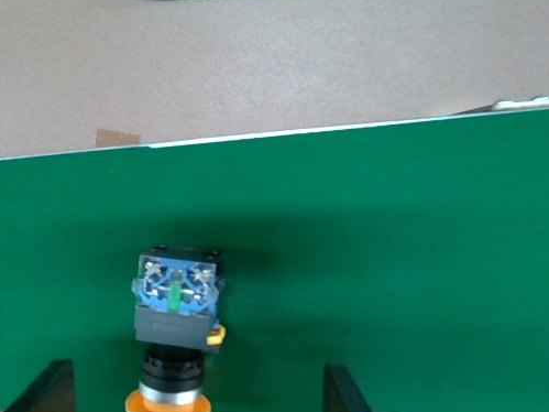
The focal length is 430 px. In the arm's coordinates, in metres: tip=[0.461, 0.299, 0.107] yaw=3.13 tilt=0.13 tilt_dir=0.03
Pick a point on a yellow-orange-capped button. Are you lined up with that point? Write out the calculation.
Yellow-orange-capped button: pixel (175, 334)
Going straight down, the gripper lands at: (209, 355)
Offset right in the picture ≈ -0.014 m
Offset up in the picture ≈ 0.011 m
Picture right, in the arm's axes = (cos(yaw), sin(yaw)) = (cos(3.13), sin(3.13)) = (-1.000, 0.012)
Picture up, in the arm's axes = (-sin(yaw), cos(yaw)) = (-0.012, -1.000)
Move = offset right · picture right + offset up · picture up = -0.014 · (-1.000, 0.012) + 0.011 · (-0.012, -1.000) = (0.014, -0.011) m
Goal = tip + move = (0.461, 0.299) + (0.014, -0.011) = (0.475, 0.288) m
Distance to move = √(0.014² + (-0.011)²) = 0.018 m
Lined up (within 0.02 m)? 0.018 < 0.02, so yes
